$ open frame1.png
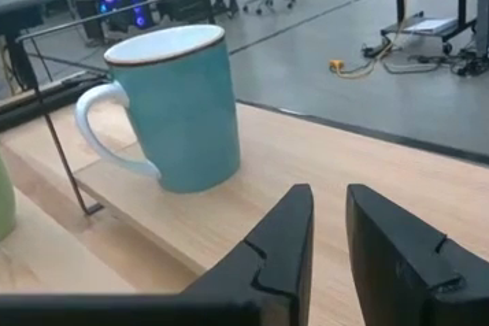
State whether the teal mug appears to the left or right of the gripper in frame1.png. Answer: Left
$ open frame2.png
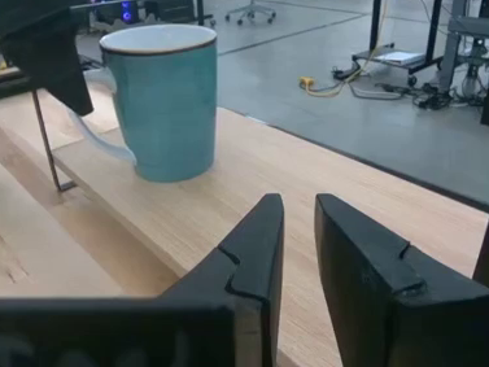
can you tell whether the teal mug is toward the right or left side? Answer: Left
